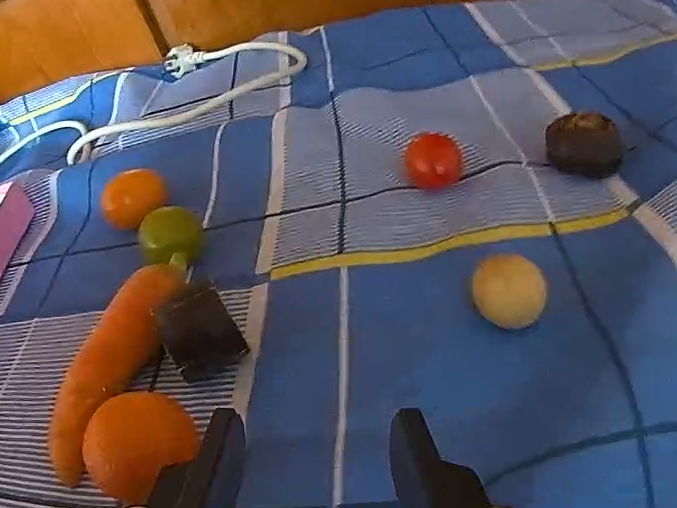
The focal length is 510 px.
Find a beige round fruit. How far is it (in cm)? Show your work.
Pixel: (508, 288)
Edges: (509, 254), (509, 329)
Apparent span = 329 - 254 = 75 px
Real span ≈ 2.6 cm
Depth = focal length × real span / apparent span = 510 × 2.6 / 75 = 17.7 cm
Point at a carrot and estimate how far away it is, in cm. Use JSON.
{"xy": [121, 341], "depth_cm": 19.4}
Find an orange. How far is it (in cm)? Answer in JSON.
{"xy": [140, 434], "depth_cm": 14.5}
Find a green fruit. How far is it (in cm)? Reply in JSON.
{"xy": [172, 232], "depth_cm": 23.6}
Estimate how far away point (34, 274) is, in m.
0.284
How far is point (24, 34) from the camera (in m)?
0.436
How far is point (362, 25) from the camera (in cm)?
40.3
